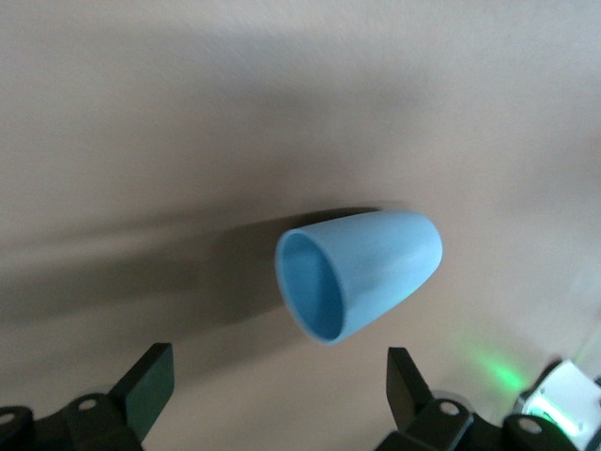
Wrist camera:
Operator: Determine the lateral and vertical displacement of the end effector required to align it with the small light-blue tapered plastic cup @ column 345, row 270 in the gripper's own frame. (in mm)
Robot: You'd go 33 millimeters right and 38 millimeters up.
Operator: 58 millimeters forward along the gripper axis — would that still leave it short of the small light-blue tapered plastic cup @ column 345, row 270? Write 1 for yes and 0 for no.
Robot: 0
